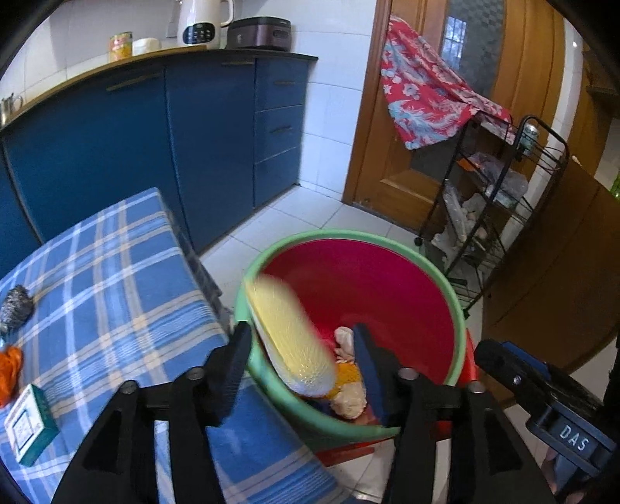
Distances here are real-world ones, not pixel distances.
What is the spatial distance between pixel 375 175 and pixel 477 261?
655mm

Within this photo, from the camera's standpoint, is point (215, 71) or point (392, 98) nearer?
point (215, 71)

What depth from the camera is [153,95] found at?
0.418 metres

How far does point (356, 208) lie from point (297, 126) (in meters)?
0.556

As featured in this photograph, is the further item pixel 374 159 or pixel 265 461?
pixel 374 159

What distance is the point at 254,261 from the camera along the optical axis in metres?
0.231

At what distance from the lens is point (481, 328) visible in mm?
820

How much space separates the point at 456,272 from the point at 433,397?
1060 millimetres

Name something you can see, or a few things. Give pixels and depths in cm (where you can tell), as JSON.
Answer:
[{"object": "green-rimmed red plastic basin", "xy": [413, 304], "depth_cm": 30.7}, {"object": "blue checked bench", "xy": [116, 279], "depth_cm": 19.0}, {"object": "blurred yellow mesh-covered sponge", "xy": [291, 333]}]

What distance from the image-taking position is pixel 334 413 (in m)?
0.321

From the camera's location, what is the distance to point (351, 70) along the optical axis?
2.692 ft

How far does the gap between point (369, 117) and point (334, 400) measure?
111.0 centimetres

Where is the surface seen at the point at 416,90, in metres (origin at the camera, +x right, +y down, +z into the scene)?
(0.448, -0.697, 0.691)

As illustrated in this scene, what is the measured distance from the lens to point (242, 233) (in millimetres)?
1075

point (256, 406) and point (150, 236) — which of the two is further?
point (150, 236)

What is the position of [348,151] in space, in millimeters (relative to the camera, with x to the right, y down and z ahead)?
(229, -582, 1123)

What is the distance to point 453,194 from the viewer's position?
84.1 cm

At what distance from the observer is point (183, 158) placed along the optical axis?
0.632 meters
